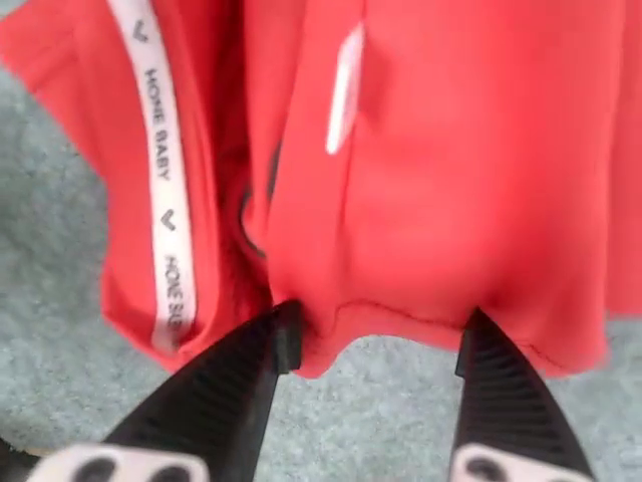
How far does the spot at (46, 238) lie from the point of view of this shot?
approximately 0.158 meters

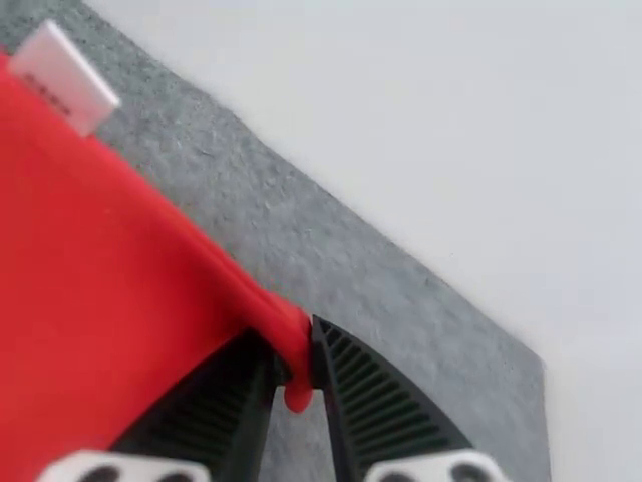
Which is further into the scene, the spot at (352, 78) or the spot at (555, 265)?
the spot at (555, 265)

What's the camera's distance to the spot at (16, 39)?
approximately 0.215 meters

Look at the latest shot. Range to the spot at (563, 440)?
approximately 0.419 meters

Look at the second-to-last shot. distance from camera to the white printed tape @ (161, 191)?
approximately 0.129 meters

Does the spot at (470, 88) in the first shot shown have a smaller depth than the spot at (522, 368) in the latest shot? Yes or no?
yes

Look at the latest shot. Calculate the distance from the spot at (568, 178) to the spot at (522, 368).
approximately 0.203 meters

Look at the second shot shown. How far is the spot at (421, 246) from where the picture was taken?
approximately 0.368 meters

